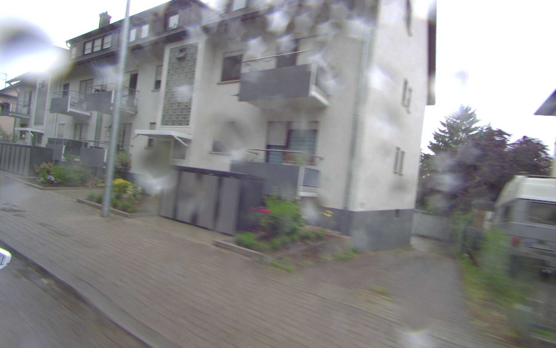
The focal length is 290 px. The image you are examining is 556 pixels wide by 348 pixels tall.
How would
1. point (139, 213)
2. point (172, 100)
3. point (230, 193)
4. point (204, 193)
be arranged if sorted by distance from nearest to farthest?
point (230, 193)
point (204, 193)
point (139, 213)
point (172, 100)

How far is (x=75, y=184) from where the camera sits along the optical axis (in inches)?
476

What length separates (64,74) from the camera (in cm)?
2082

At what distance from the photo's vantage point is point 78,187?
37.0 feet

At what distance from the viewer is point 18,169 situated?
1351 cm

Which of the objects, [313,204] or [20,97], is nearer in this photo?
[313,204]

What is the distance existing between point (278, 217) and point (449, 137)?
41.6m

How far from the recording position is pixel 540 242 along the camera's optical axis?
6.96 m

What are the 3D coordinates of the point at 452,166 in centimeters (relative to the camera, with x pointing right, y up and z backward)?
(1201, 106, -1977)

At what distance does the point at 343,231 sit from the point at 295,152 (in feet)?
8.73

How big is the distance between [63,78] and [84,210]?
60.0 feet

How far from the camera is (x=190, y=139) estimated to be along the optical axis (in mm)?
11615

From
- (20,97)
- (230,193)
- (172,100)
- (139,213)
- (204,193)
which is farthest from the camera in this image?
(20,97)

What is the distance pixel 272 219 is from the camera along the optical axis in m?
6.25

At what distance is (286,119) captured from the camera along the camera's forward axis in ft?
32.6

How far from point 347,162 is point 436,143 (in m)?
37.8

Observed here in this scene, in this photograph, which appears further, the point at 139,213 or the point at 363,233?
the point at 363,233

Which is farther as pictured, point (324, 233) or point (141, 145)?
point (141, 145)

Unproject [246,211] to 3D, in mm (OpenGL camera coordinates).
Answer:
(-705, -626, -6237)

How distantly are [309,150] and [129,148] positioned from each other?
10.9m

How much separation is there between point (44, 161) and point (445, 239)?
2904 centimetres

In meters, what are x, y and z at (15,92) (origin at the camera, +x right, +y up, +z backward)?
(-28.29, 9.27, -30.69)

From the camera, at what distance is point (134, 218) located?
7.13m
